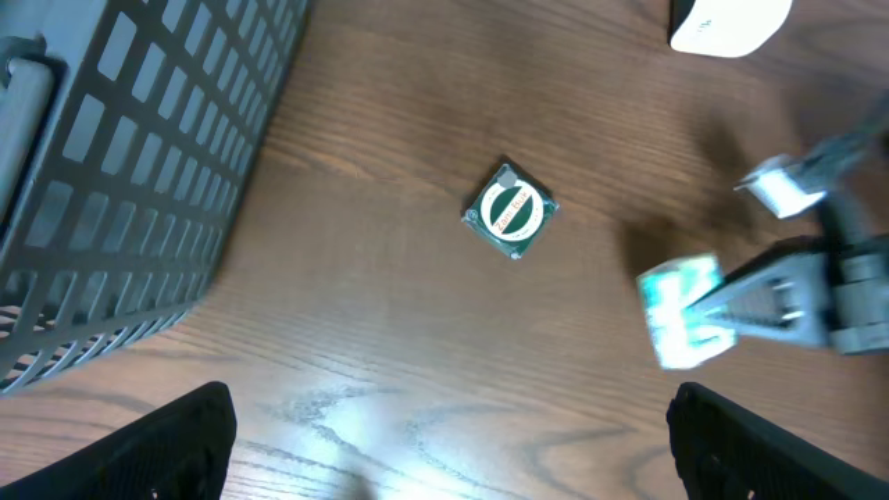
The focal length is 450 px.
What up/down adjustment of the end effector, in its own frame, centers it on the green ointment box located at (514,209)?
7.3 centimetres down.
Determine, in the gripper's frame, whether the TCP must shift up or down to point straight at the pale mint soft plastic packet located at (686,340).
Down.
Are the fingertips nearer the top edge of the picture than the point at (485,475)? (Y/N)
Y.
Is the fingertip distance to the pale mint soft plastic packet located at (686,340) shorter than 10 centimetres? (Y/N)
N.
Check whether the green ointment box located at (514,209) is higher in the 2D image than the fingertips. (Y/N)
Y.
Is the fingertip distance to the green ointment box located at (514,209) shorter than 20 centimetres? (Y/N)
N.
